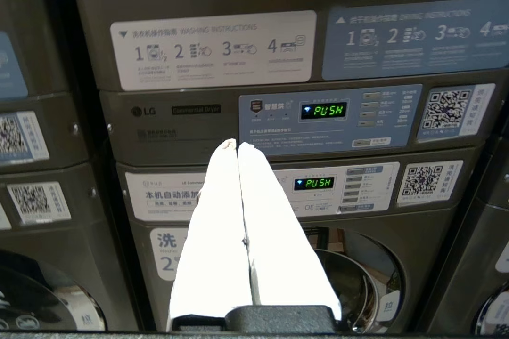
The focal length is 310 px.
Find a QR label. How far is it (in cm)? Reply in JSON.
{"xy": [39, 200], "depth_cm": 58.3}
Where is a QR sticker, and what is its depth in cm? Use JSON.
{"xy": [447, 101], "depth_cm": 48.8}
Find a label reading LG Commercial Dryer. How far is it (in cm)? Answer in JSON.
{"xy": [249, 48], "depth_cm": 43.9}
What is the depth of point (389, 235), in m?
0.621
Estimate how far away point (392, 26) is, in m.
0.425
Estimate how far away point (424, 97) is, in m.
0.480
